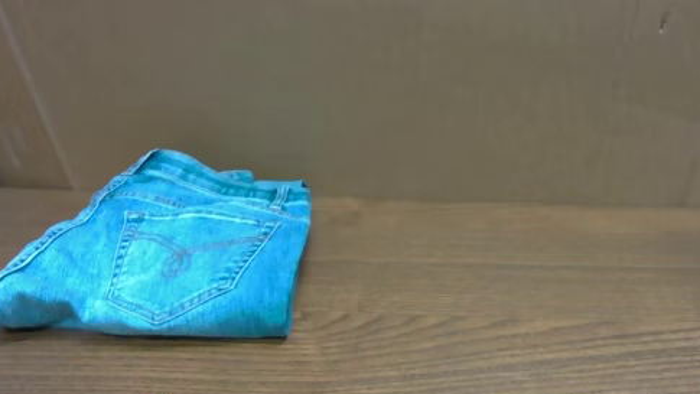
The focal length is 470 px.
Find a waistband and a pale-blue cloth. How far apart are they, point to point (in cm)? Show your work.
Waistband: pixel (171, 163), depth ≈ 52.6 cm
Pale-blue cloth: pixel (171, 260), depth ≈ 39.6 cm
Offset across the image ≈ 12.8 cm
Depth offset = 52.6 − 39.6 = 13.0 cm
Total distance = √(offset across the image² + depth offset²) = √(12.8² + 13.0²) = 18.2 cm
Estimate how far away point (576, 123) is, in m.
0.570
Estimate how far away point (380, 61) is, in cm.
53.2
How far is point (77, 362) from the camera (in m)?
0.345
